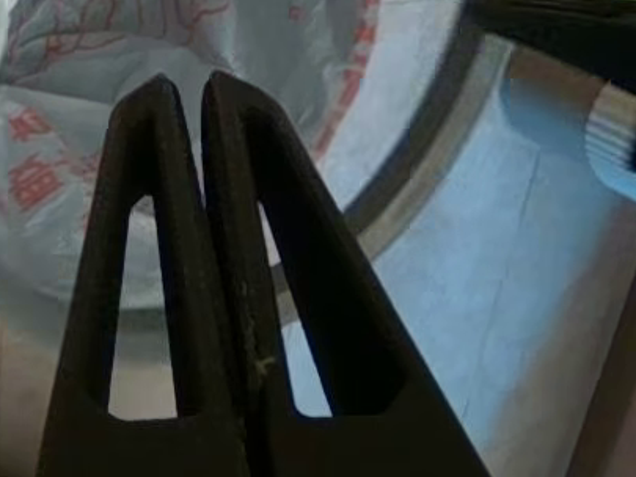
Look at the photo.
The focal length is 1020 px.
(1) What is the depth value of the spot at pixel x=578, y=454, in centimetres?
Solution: Approx. 149.2 centimetres
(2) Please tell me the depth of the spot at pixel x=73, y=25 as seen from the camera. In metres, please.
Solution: Approx. 0.499 metres
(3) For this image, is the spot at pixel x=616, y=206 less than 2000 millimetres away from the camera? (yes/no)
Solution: Yes
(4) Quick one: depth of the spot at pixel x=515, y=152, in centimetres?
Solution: Approx. 109.4 centimetres
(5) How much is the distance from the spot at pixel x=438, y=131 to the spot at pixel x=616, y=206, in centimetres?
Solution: Approx. 90.1 centimetres
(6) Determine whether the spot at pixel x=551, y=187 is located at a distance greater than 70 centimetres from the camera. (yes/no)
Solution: Yes
